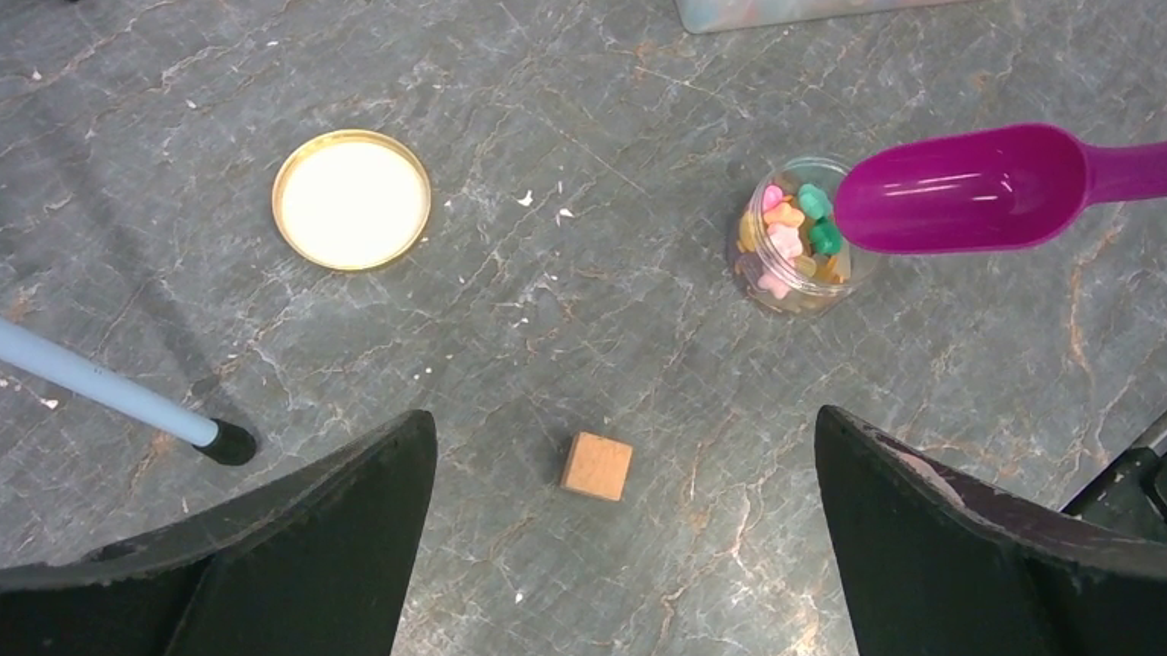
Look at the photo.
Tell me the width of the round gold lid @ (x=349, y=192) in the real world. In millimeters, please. About 85 mm, judging by the image.
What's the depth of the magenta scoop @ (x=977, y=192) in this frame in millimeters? 325 mm.
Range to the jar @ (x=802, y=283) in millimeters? Around 380 mm.
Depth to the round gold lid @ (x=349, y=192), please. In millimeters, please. Roughly 378 mm.
